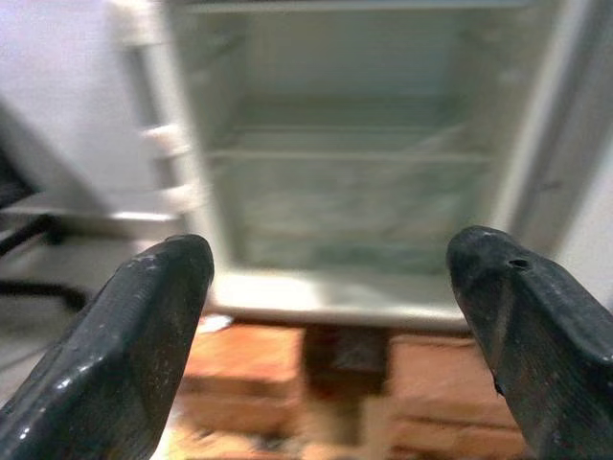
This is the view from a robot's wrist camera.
In terms of distance to the camera, which is greater: pixel <318, 441> or pixel <150, 379>?
A: pixel <150, 379> B: pixel <318, 441>
Answer:
B
Tell me how much more distant pixel <235, 333> is than pixel <556, 18>.
A: 26.2 centimetres B: 48.5 centimetres C: 89.6 centimetres D: 165.6 centimetres
Answer:
A
Depth check: which is nearer the camera, pixel <289, 394> or pixel <168, 393>?
A: pixel <289, 394> B: pixel <168, 393>
Answer:
B
Let me know the depth of pixel <483, 432>.
A: 101.8 centimetres B: 57.7 centimetres
Answer:
B
Compute the norm of the vector from pixel <483, 432> to pixel <318, 441>.
A: 94.7 centimetres B: 27.7 centimetres C: 175.3 centimetres D: 51.2 centimetres
Answer:
B
Q: distance between pixel <289, 394> and pixel <150, 379>?
A: 236.5 centimetres B: 117.6 centimetres C: 58.4 centimetres
Answer:
C
In three-dimensional space, how far apart are pixel <168, 393> and pixel <556, 18>?
A: 23.8 centimetres B: 45.9 centimetres C: 6.4 centimetres D: 12.4 centimetres
Answer:
B
